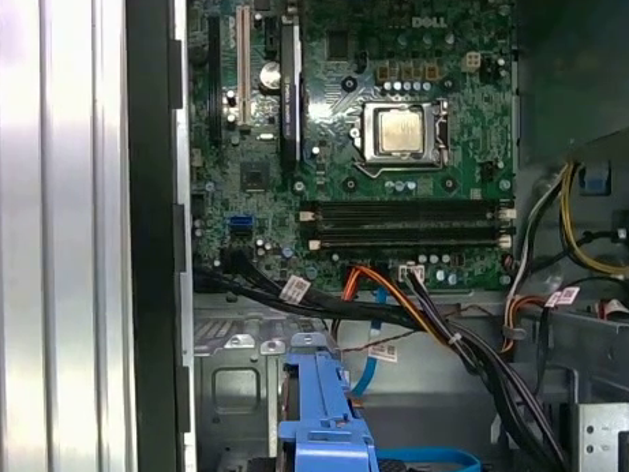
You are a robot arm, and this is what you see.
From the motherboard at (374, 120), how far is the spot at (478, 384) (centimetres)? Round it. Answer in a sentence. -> The 3D distance between the motherboard at (374, 120) and the spot at (478, 384) comes to 22 cm.
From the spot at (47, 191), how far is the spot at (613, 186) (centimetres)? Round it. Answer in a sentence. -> The 3D distance between the spot at (47, 191) and the spot at (613, 186) comes to 45 cm.
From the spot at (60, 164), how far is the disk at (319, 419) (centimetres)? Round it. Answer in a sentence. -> The 3D distance between the spot at (60, 164) and the disk at (319, 419) comes to 35 cm.
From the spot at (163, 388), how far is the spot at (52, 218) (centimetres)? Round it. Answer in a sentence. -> The 3D distance between the spot at (163, 388) and the spot at (52, 218) comes to 23 cm.
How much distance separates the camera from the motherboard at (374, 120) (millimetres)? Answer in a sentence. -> The range from the camera to the motherboard at (374, 120) is 415 mm.
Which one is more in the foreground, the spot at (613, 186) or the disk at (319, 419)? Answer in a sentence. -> Out of the spot at (613, 186) and the disk at (319, 419), closest to the camera is the disk at (319, 419).
